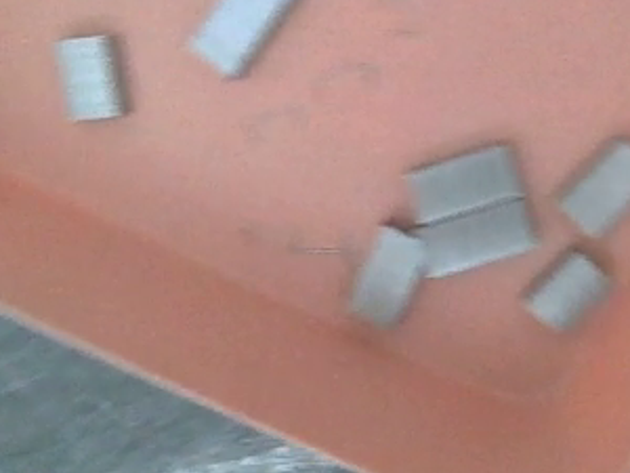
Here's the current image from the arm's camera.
> Which is at less depth: point (x=141, y=221) or point (x=494, y=465)?
point (x=494, y=465)
> Find the depth of point (x=343, y=133).
around 189 mm
> how far point (x=494, y=465) from point (x=141, y=221)
around 101 mm
> Find the distance between point (x=376, y=415) and the camera.
around 180 mm
> How far apart, point to point, are point (x=68, y=314) and point (x=343, y=133)?
around 71 mm
> Say the depth of point (x=349, y=371).
around 191 mm
> Estimate the distance that separates point (x=349, y=371) and point (x=395, y=158).
around 50 mm
